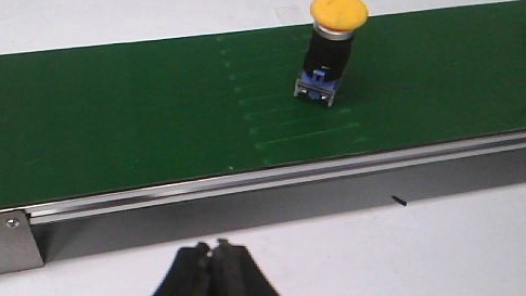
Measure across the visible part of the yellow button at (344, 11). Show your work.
True span ≈ 3.5 cm
Endpoints: (311, 11), (367, 11)
Span in the image = 367 - 311 = 56 px
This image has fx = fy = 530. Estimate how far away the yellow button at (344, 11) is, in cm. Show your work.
Depth = focal length * true span / span in the image = 530 * 3.5 / 56 = 33.1 cm
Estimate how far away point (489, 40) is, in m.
0.455
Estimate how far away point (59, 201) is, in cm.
33.6
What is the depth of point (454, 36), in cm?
45.7
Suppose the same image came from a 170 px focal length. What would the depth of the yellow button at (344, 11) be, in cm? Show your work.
Depth = focal length * true span / span in the image = 170 * 3.5 / 56 = 10.6 cm
